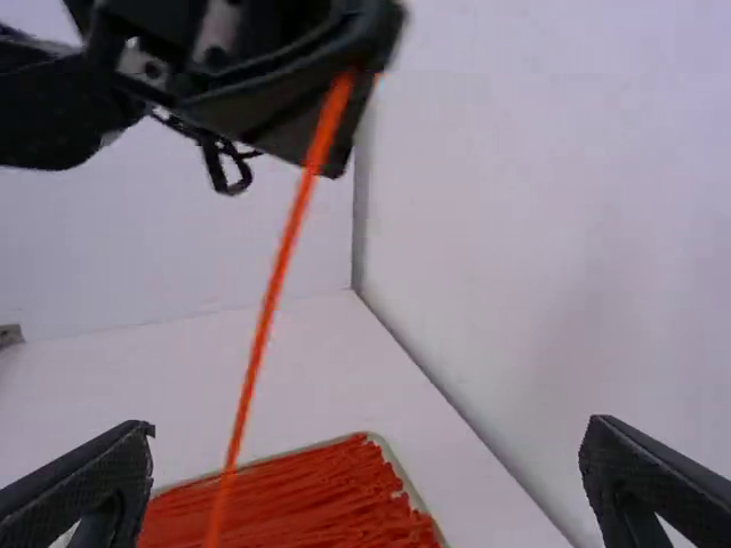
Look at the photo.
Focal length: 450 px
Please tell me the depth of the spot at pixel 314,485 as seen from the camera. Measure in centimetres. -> 52.9
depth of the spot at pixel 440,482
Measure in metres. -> 0.562
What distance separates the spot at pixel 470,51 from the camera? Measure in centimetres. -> 58.0
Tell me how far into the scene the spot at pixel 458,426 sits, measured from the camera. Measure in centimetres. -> 65.2
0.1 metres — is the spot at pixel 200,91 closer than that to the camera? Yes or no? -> no
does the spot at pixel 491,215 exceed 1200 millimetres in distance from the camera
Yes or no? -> no
